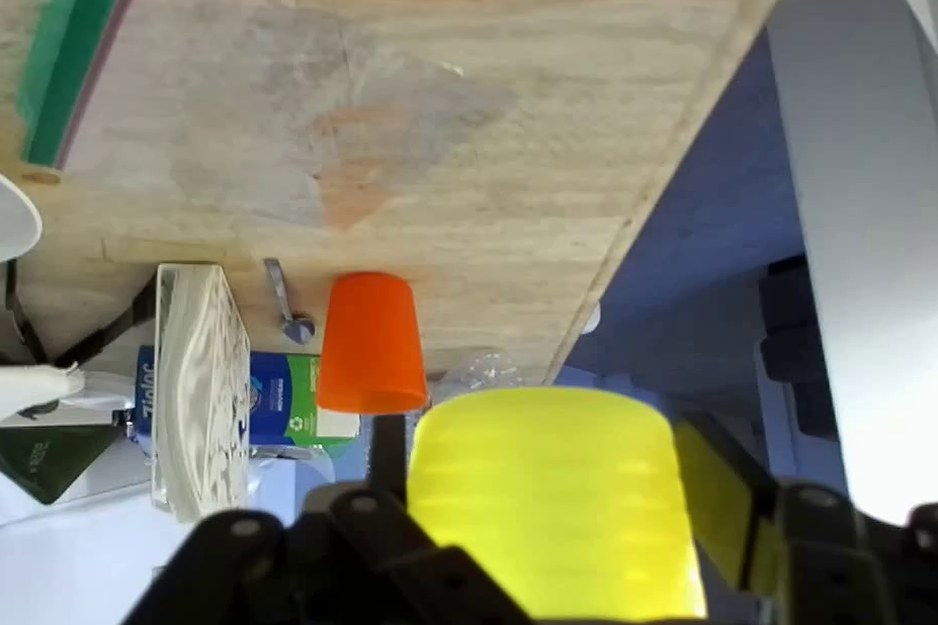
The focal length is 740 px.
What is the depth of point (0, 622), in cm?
213.3
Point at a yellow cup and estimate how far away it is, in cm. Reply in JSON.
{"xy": [549, 503], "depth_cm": 14.1}
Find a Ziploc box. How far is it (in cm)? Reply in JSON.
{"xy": [287, 402], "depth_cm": 67.4}
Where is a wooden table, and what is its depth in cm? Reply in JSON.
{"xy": [544, 220], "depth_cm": 42.7}
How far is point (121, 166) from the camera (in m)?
0.358
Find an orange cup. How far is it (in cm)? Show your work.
Pixel: (371, 347)
Endpoints: (323, 343), (420, 343)
Size in pixels = 420 - 323 = 97 px
Actual size ≈ 6.9 cm
Depth = focal length · actual size / size in pixels = 740 · 6.9 / 97 = 52.6 cm
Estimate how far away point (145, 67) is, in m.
0.287
